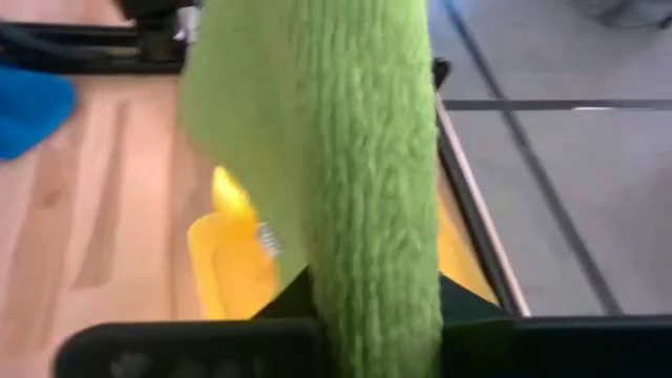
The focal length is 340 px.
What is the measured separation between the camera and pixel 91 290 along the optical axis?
32.6 centimetres

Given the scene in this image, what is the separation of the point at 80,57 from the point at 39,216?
20.8cm

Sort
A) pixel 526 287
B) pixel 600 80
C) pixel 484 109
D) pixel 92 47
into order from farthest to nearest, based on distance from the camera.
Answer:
pixel 600 80 > pixel 484 109 > pixel 526 287 > pixel 92 47

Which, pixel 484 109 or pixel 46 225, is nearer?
pixel 46 225

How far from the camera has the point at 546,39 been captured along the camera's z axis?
2.250 metres

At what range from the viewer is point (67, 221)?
13.84 inches

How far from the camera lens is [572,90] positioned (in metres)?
2.027

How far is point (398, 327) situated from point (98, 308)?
0.362 meters

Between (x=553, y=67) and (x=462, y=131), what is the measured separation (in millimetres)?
954

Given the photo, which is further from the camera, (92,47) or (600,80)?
(600,80)

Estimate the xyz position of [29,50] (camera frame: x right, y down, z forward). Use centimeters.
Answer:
(-35.7, -16.2, 39.7)

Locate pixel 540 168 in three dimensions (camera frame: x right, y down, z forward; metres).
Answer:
(1.009, -0.100, 1.670)

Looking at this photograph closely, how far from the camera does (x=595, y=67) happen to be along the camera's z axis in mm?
2190

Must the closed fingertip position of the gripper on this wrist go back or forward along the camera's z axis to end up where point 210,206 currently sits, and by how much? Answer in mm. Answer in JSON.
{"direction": "forward", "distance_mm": 280}

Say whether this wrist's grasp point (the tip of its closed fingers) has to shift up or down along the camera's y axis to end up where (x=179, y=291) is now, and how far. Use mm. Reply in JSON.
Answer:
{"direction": "down", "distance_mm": 84}

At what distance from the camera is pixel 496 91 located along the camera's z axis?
189.5 cm

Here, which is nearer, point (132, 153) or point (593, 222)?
point (132, 153)

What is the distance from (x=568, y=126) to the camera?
186.2 centimetres

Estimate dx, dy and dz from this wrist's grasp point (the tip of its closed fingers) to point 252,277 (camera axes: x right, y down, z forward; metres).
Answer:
(-0.098, 0.075, 0.252)

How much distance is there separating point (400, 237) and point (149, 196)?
385 millimetres

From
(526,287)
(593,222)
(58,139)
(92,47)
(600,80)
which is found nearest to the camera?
(58,139)

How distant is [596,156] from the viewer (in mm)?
1786

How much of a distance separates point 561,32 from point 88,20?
9.142ft

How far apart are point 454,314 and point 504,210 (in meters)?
1.627

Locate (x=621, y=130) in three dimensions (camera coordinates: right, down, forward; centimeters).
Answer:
(163.1, -33.2, 192.8)

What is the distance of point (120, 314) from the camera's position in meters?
0.321

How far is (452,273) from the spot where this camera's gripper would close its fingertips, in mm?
334
